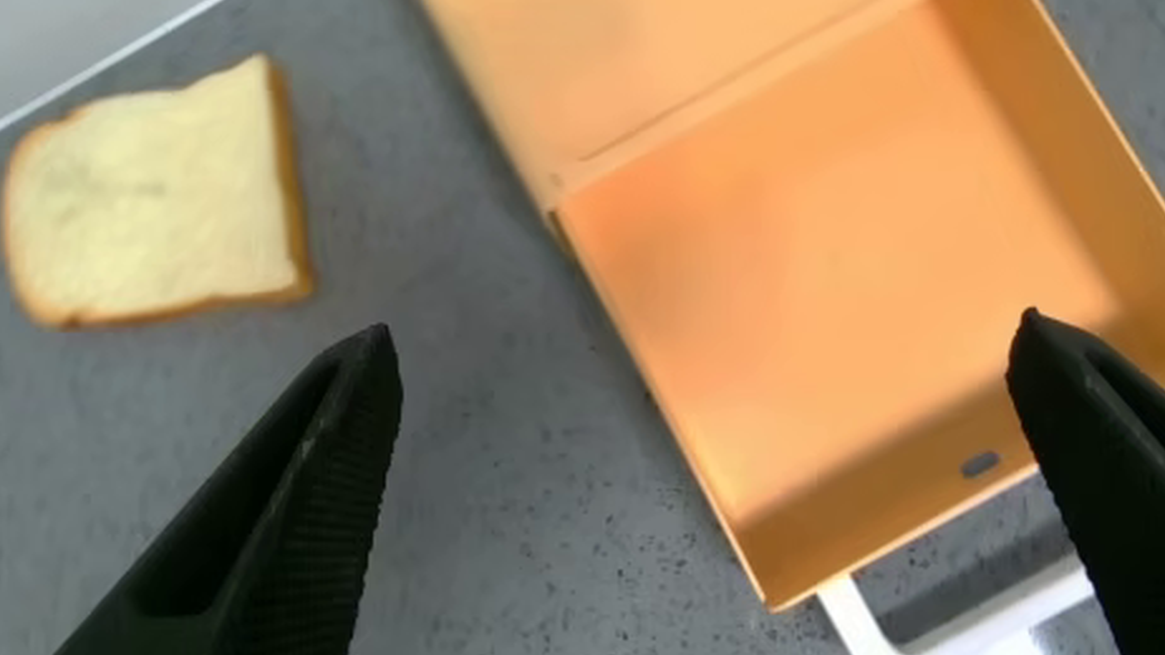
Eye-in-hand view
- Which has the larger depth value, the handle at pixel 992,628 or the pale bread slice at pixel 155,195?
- the pale bread slice
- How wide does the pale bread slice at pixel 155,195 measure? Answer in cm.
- 13.7 centimeters
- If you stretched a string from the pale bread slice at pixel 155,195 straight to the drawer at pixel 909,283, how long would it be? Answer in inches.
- 13.2 inches
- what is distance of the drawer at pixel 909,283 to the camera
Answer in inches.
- 13.8 inches
